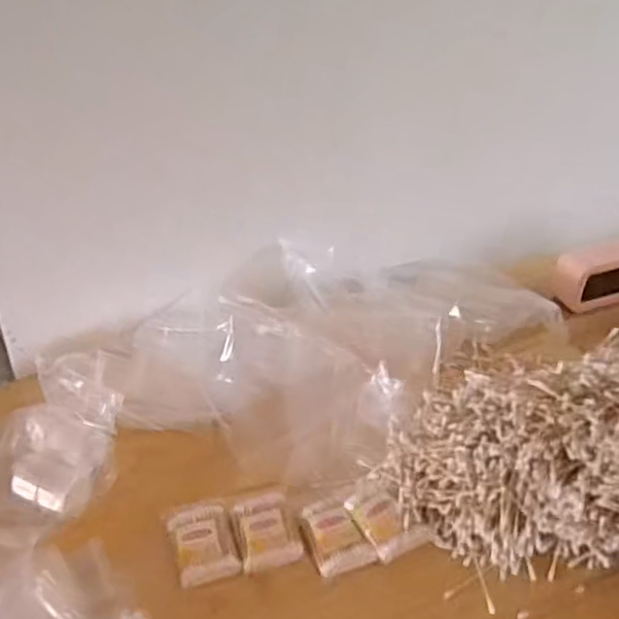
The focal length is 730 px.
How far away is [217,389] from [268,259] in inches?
8.61

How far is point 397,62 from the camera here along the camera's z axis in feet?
3.961

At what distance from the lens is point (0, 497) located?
72.1 cm

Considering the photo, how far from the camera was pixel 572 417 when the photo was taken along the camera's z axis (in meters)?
0.685

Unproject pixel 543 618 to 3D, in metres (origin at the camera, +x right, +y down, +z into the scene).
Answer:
(0.208, 0.275, 0.655)

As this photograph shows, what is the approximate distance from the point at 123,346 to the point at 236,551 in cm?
32.1

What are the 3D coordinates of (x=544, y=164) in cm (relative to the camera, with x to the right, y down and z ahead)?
(43.4, -26.8, 138.3)

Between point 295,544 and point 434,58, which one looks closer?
point 295,544

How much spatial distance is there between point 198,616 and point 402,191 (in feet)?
2.681

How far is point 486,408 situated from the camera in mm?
732

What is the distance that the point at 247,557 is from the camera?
2.251ft

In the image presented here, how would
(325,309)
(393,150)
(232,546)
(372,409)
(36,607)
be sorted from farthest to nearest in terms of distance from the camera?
(393,150) > (325,309) > (372,409) > (232,546) > (36,607)

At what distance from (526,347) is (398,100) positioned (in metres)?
0.501

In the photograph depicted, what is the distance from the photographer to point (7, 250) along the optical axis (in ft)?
2.724

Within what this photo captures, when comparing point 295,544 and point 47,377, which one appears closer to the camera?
point 295,544

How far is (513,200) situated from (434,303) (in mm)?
495

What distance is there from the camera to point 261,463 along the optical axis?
780 mm

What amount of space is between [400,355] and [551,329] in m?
0.211

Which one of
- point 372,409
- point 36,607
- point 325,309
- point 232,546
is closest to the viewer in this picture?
point 36,607

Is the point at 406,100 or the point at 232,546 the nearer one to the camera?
the point at 232,546

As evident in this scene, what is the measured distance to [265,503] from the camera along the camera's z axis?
0.735 meters

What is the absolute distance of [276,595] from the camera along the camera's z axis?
2.167 feet

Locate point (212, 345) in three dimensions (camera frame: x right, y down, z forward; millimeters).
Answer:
(-115, 43, 867)
